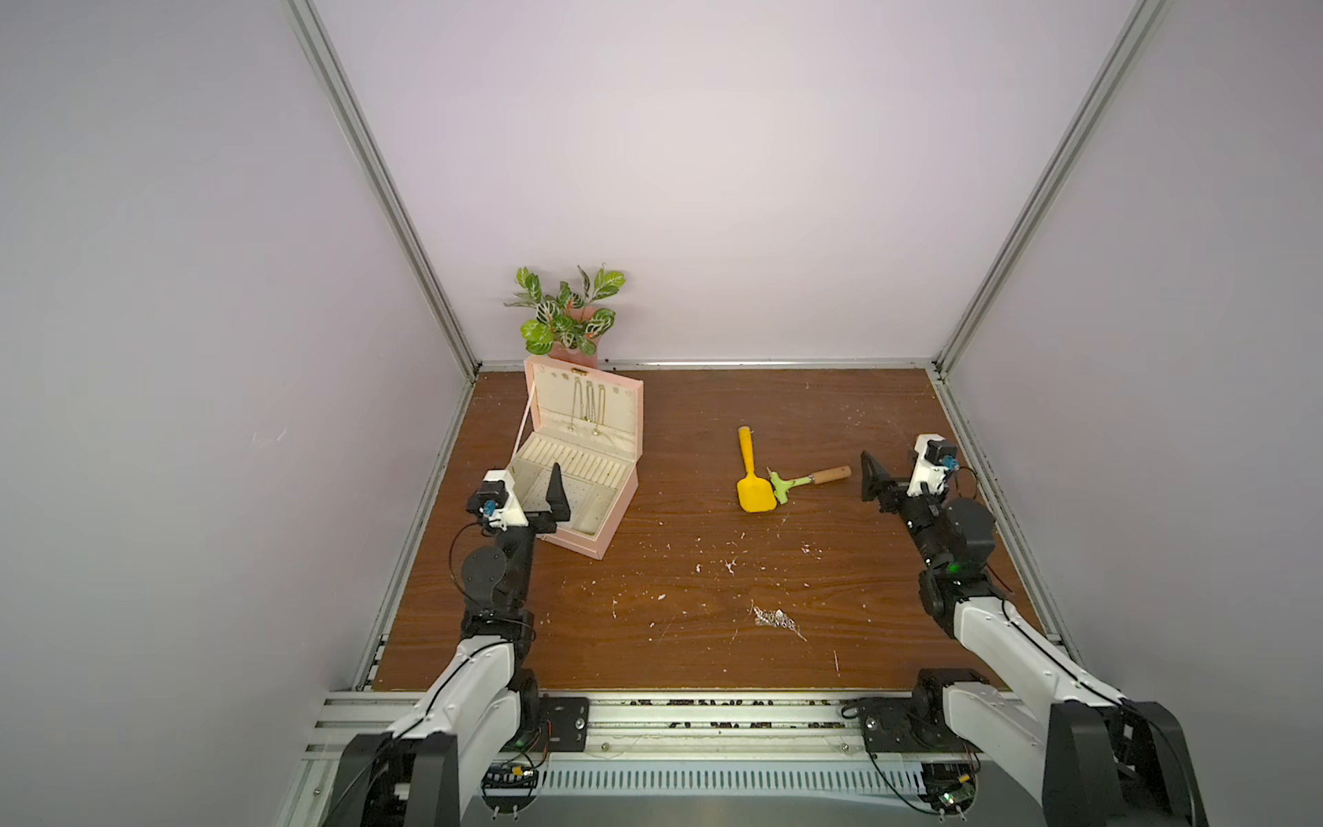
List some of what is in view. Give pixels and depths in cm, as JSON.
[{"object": "silver pearl jewelry chain", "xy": [777, 617], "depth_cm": 85.2}, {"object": "potted plant pink vase", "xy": [566, 325], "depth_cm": 90.6}, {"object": "green rake wooden handle", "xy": [781, 486], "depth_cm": 101.5}, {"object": "yellow toy shovel", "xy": [755, 493], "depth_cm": 99.8}]
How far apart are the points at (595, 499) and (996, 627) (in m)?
0.651
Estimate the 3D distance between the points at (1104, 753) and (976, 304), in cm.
91.9
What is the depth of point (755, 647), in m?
0.824
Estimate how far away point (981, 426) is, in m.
1.159
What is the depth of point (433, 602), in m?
0.878
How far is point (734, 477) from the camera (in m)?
1.026
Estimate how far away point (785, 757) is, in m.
0.728
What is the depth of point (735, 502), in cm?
98.1
